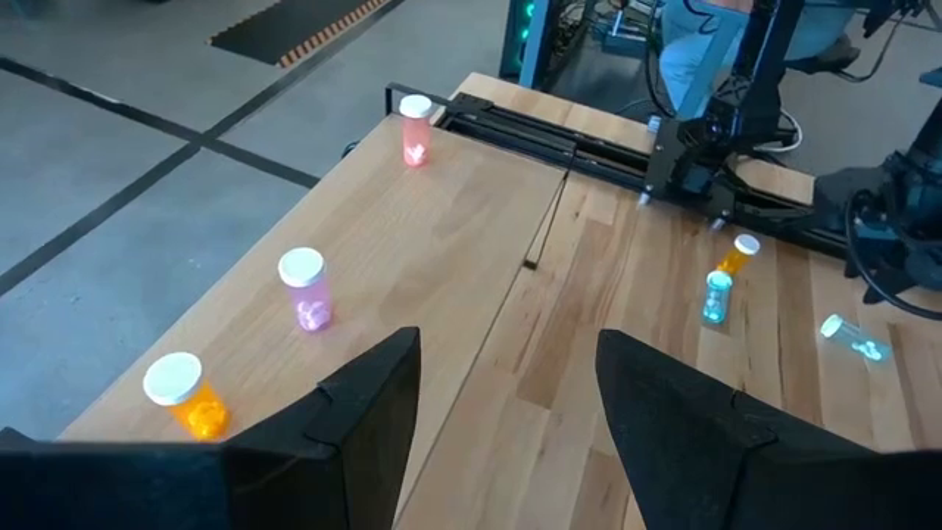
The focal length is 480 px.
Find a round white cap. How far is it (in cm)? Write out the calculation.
Position in the image: (174, 373)
Endpoints: (143, 379), (200, 379)
Apparent size = 200 − 143 = 57 px
Physical size ≈ 2.8 cm
Depth = focal length × physical size / apparent size = 480 × 2.8 / 57 = 23.6 cm
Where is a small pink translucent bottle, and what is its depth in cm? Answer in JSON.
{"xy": [302, 259], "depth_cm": 29.4}
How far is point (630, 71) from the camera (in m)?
2.455
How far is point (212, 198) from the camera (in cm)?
176.2
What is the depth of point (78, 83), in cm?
213.7
